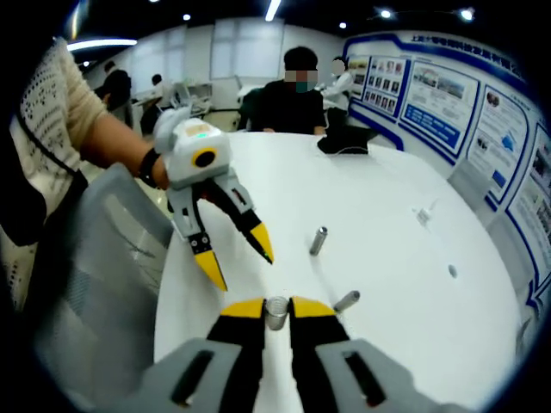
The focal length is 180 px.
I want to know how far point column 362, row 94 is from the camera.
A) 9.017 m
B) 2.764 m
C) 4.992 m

B

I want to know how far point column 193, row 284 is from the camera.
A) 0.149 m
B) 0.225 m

B

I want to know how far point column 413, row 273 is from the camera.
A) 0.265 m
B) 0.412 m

A

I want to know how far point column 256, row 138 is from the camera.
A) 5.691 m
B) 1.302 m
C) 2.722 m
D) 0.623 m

D

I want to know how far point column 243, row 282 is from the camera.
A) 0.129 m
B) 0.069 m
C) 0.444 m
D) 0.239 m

D

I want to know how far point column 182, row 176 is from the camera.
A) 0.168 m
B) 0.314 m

A

